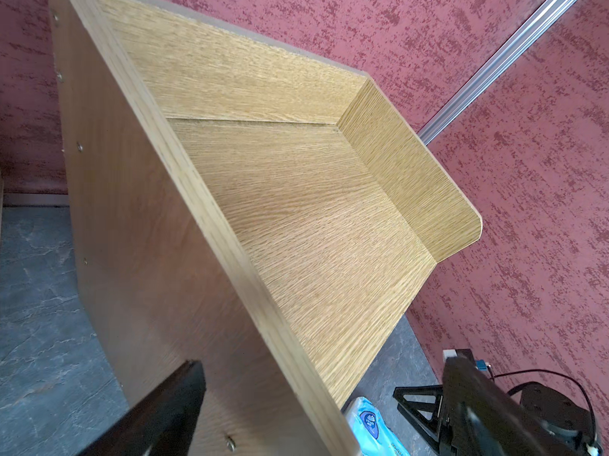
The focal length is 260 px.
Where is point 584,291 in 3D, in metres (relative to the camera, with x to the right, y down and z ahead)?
(0.593, 0.127, 0.496)

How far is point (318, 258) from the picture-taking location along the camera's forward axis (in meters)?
0.232

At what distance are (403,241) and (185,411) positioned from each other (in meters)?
0.292

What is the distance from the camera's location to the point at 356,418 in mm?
499

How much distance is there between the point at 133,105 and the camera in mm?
112

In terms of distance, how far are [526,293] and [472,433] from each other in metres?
0.696

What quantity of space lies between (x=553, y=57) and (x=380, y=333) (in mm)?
708

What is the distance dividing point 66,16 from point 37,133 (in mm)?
359

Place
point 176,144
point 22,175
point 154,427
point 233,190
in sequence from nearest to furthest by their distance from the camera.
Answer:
1. point 154,427
2. point 176,144
3. point 233,190
4. point 22,175

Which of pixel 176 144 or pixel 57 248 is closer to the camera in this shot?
pixel 176 144

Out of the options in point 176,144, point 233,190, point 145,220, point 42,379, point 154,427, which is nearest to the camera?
point 154,427

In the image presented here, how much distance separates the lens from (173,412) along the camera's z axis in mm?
81

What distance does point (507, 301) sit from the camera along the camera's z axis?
1.982ft

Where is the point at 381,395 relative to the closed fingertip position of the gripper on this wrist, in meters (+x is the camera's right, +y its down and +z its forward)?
(0.170, 0.308, 0.480)

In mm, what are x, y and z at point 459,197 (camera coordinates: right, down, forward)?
(194, -36, 304)

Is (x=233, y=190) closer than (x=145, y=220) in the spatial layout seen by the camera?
No

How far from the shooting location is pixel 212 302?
0.110 meters

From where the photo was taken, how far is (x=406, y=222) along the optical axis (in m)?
0.353

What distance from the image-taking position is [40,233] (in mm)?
418

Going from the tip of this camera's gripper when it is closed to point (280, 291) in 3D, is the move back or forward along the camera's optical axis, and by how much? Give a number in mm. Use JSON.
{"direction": "forward", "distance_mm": 101}

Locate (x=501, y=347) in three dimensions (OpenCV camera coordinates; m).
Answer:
(0.504, 0.286, 0.618)

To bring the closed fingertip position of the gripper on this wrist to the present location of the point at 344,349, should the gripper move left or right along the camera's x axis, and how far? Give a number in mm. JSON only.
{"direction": "right", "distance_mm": 24}

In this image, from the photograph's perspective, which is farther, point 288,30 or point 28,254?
point 28,254

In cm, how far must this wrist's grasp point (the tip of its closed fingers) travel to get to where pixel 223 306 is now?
4.5

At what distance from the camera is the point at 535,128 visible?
544 millimetres

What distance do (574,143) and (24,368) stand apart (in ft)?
3.214

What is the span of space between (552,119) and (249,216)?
2.301ft
